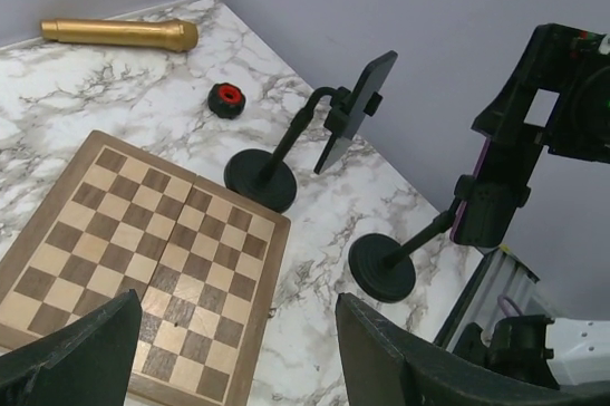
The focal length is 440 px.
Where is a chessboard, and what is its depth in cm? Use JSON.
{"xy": [127, 221], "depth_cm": 51.2}
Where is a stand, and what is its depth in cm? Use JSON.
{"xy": [380, 263], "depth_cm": 65.0}
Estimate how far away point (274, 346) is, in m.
0.536
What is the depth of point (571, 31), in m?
0.357
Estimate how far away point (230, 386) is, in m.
0.466
